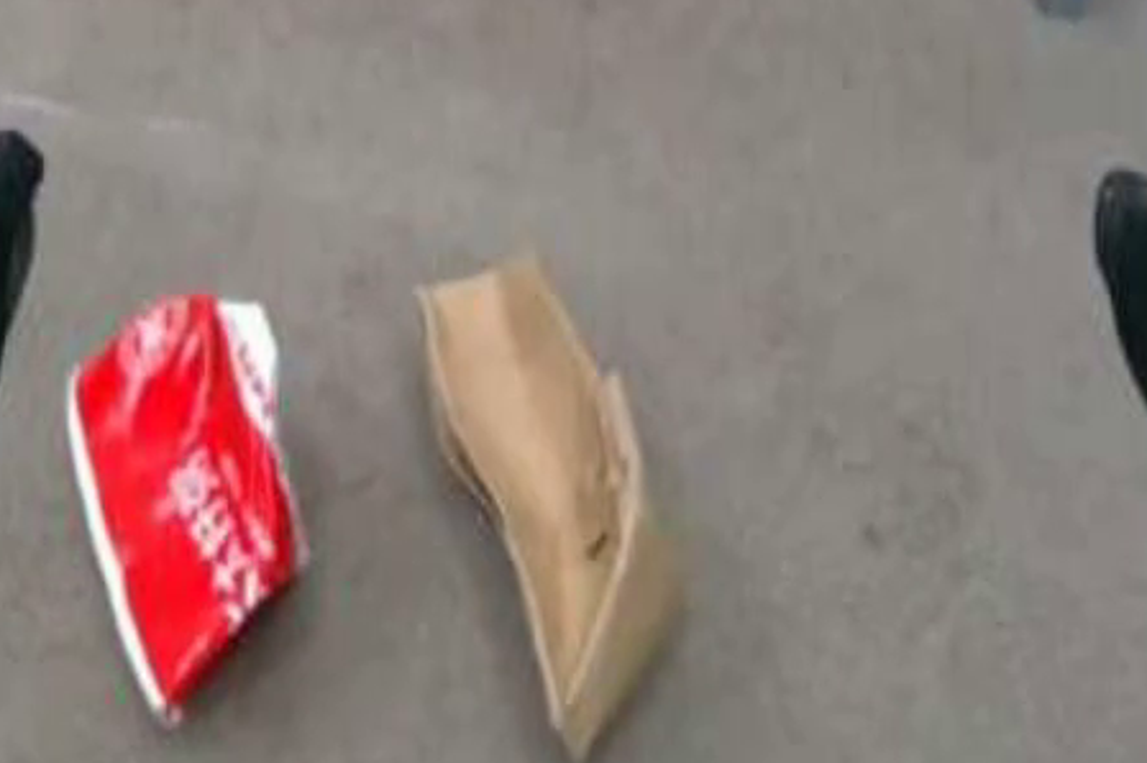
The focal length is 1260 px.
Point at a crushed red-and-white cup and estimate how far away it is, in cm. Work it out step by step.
Location: (170, 416)
Endpoints: (159, 302), (212, 666)
Apparent span = √((212 − 159)² + (666 − 302)²) = 368 px
True span ≈ 15.0 cm
Distance from the camera = focal length × true span ÷ apparent span = 1260 × 15.0 ÷ 368 = 51.4 cm
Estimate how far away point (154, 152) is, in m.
0.761
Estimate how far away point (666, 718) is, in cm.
51.8
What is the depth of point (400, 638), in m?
0.537
